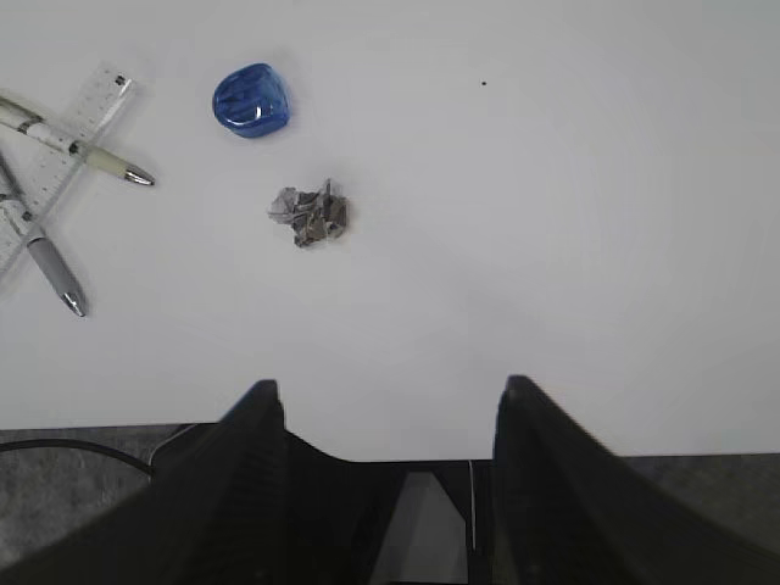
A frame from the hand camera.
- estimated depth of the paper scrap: 32.8 cm.
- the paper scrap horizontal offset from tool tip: Left: 3.9 cm.
